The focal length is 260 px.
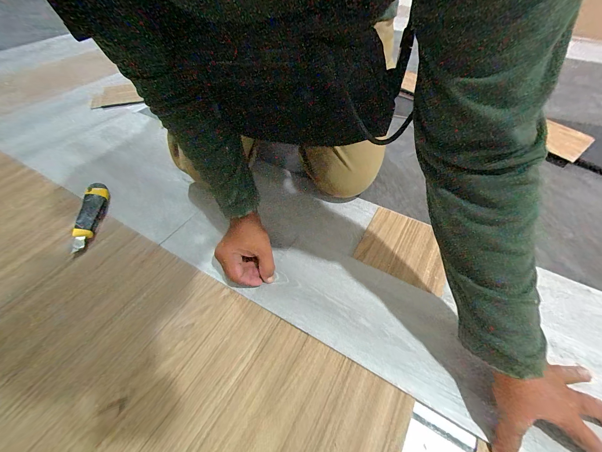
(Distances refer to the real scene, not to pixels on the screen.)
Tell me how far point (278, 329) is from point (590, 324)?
18.17 inches

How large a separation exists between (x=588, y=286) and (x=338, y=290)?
0.41 meters

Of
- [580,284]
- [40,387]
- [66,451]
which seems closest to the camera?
[66,451]

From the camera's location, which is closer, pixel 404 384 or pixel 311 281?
pixel 404 384

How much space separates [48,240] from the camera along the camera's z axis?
69.5cm

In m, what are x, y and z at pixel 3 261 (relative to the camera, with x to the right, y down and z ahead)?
(-0.590, 0.071, 0.523)

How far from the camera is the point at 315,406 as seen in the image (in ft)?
1.06

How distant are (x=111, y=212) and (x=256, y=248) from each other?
31.5cm

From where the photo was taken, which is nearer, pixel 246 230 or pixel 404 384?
pixel 404 384

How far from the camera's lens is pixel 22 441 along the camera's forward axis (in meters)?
0.29

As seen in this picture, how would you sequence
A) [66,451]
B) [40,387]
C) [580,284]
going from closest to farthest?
[66,451], [40,387], [580,284]

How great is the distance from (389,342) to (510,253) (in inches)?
7.67

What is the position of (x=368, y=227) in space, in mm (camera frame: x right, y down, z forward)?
(130, 3, 507)

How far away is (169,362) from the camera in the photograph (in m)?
0.35

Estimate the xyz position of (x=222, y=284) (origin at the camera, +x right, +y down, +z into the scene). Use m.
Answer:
(-0.126, 0.095, 0.427)

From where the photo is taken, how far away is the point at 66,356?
1.246 feet

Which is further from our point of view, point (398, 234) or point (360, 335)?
point (398, 234)

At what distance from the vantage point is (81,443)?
11.58 inches

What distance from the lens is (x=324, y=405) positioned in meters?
0.32

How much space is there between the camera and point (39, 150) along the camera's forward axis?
70.1cm

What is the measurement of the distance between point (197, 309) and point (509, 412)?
0.40 meters

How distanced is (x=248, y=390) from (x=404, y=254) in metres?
0.32

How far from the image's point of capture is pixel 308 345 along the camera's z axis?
367 mm
